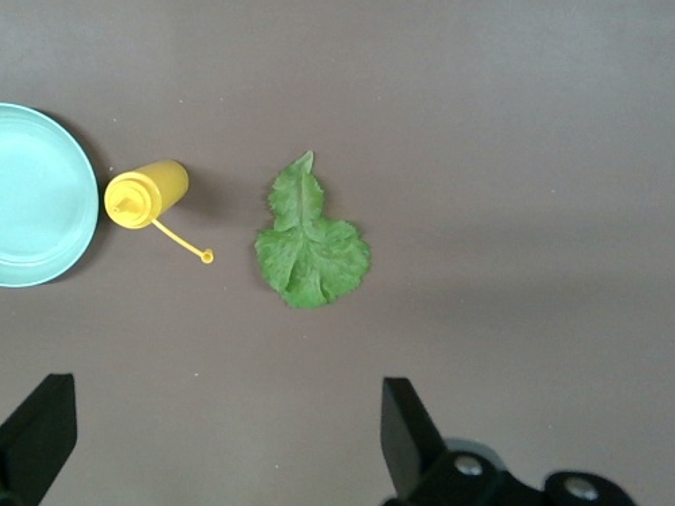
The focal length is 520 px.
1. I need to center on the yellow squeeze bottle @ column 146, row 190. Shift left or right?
Left.
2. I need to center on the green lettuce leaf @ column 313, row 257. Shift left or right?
Right.
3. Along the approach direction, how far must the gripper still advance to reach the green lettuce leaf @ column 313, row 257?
About 39.8cm.
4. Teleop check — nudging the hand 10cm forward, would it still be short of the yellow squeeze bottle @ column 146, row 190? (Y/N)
Y.
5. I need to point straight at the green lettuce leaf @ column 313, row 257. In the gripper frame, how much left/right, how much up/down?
6.4cm right, 4.9cm down.
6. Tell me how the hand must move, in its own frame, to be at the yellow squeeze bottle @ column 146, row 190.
8.5cm left, 3.6cm up, 26.4cm forward.
